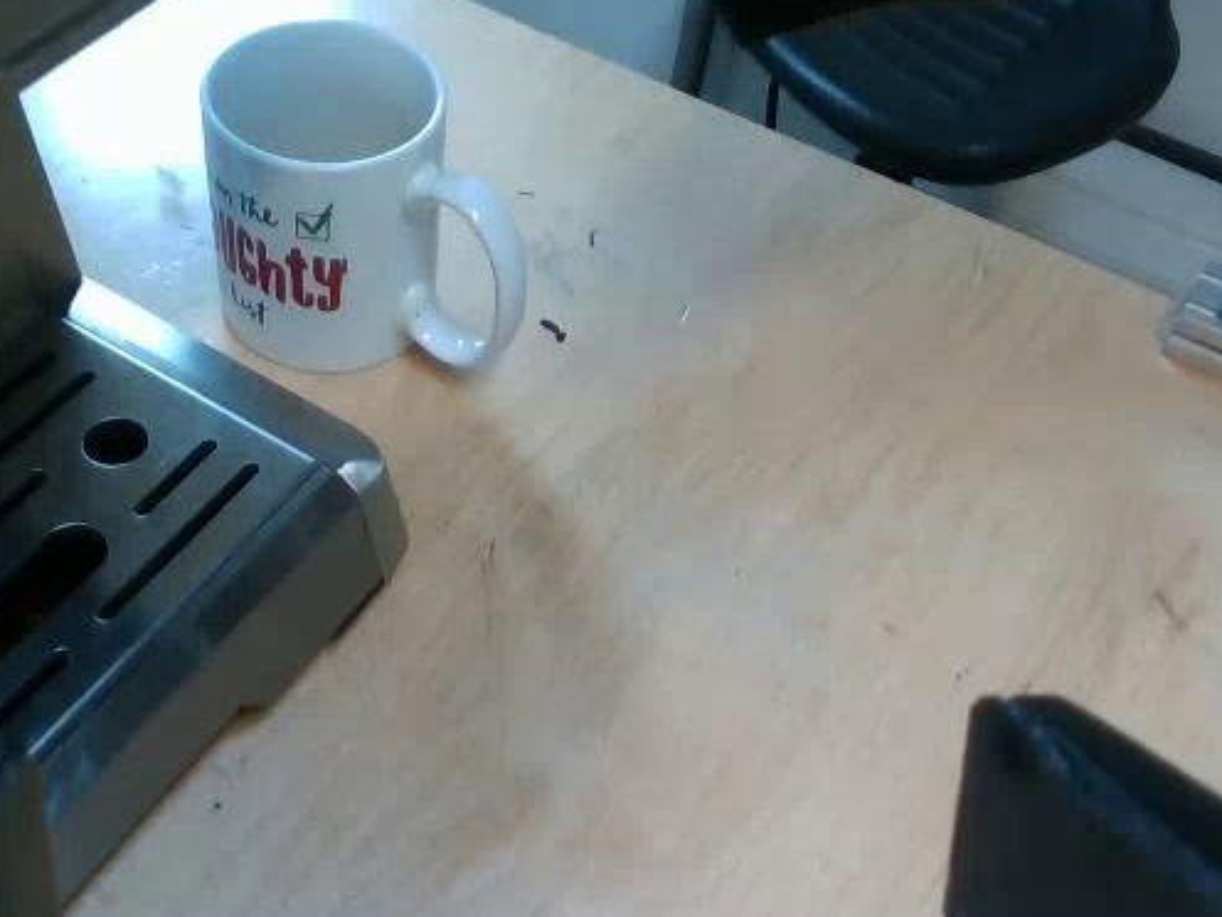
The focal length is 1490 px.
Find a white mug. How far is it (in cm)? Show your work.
Position in the image: (323, 114)
Endpoints: (348, 23), (381, 362)
Span in the image = sqrt((381 - 348)^2 + (362 - 23)^2) = 341 px
Actual span ≈ 11.7 cm
Depth = focal length * actual span / span in the image = 1490 * 11.7 / 341 = 51.1 cm
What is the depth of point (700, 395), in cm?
54.5
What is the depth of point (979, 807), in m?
0.115
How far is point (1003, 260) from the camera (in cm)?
60.2
